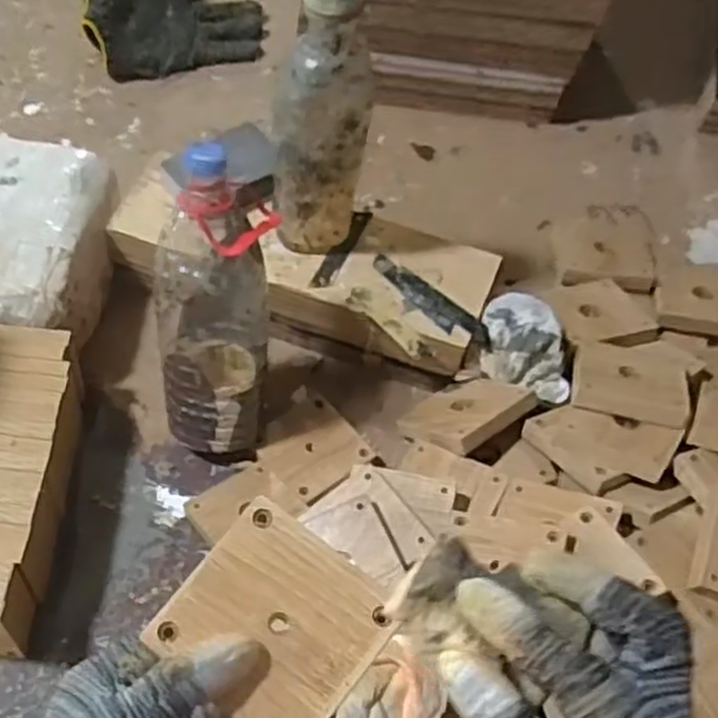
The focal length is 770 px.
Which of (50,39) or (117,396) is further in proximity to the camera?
(50,39)

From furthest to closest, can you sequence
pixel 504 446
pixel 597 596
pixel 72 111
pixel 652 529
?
pixel 72 111 → pixel 504 446 → pixel 652 529 → pixel 597 596

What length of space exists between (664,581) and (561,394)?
0.192 metres

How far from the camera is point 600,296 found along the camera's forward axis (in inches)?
31.29

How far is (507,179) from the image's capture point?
93.6cm

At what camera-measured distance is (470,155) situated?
0.949 metres

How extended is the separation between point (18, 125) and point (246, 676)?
79.1 centimetres

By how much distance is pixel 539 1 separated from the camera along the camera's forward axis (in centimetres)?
87.6

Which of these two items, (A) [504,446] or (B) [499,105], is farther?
(B) [499,105]

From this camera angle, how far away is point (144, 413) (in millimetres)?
684

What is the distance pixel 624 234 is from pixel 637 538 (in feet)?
1.227

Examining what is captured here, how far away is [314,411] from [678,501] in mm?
294

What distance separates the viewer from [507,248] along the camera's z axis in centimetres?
87.7

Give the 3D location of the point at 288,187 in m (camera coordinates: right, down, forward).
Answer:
(-0.064, -0.133, 0.678)

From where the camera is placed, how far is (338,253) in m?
0.734

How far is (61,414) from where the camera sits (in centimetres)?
58.2

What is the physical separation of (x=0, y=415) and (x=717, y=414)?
1.830 feet

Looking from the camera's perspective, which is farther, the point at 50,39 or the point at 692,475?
the point at 50,39

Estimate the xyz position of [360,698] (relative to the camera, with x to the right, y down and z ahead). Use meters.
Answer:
(0.003, 0.225, 0.484)

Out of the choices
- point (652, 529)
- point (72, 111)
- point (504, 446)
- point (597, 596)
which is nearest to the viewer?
point (597, 596)

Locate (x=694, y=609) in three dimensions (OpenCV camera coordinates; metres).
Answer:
(0.227, 0.177, 0.556)

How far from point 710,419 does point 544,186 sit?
0.364m

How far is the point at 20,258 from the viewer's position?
2.128 feet
